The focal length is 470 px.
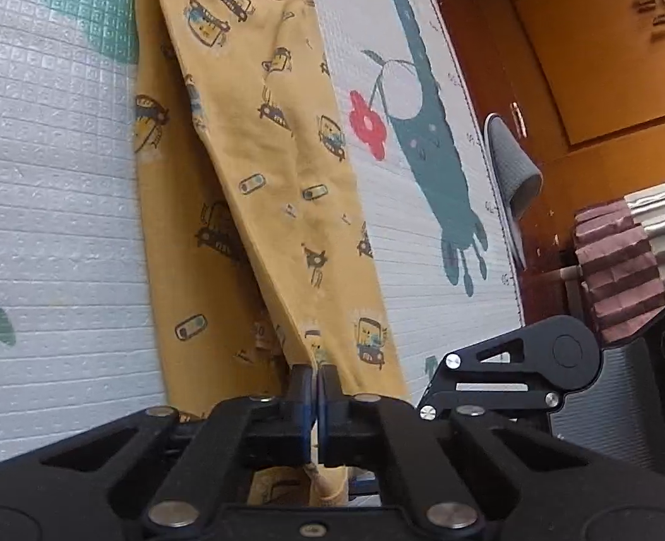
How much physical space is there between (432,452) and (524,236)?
0.83 meters

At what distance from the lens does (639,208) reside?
0.95m

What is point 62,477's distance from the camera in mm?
60

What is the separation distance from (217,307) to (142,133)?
84 millimetres

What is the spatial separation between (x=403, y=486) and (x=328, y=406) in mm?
42

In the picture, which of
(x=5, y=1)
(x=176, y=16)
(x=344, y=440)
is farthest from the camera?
(x=176, y=16)

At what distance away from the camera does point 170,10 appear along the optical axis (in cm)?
19.8

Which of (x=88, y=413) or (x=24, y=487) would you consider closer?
(x=24, y=487)

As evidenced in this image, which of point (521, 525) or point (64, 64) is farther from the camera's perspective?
point (64, 64)

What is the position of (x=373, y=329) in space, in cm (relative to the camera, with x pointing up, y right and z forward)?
(-3.6, 2.5, 28.7)

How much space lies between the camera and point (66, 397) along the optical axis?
0.14 m

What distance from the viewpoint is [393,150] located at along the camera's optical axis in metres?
0.41

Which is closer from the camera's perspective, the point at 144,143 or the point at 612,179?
the point at 144,143

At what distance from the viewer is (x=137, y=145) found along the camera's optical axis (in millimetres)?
186

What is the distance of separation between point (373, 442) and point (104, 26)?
0.21 m

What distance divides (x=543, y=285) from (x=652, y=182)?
1.771ft

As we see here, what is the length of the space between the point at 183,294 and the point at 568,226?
1233 mm

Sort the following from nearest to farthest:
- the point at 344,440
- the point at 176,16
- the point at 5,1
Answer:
the point at 344,440, the point at 5,1, the point at 176,16

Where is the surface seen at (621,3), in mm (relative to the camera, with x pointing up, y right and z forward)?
(804, 888, 1057)

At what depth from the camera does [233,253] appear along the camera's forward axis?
0.21 metres

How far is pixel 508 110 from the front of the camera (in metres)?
1.09

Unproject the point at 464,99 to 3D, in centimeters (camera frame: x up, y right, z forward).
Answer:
(26.4, 20.6, 67.5)

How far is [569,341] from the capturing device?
21.6 centimetres
